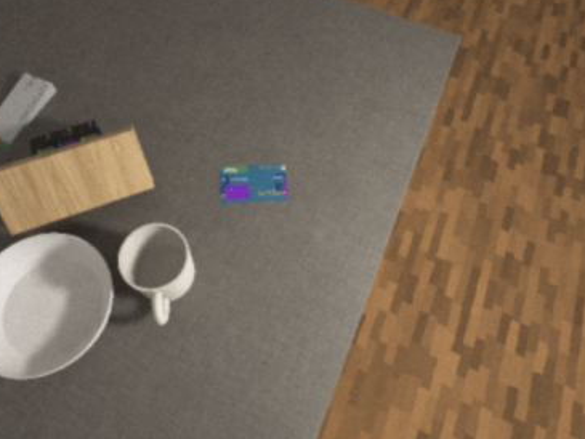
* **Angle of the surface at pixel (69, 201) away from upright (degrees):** 46
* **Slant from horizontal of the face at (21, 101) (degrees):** 8
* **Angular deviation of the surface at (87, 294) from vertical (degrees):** 90
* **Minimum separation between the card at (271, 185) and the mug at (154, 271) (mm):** 77
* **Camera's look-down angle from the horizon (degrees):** 67
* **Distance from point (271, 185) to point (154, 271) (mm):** 180
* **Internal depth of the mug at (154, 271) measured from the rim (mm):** 60
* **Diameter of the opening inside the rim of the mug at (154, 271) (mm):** 67
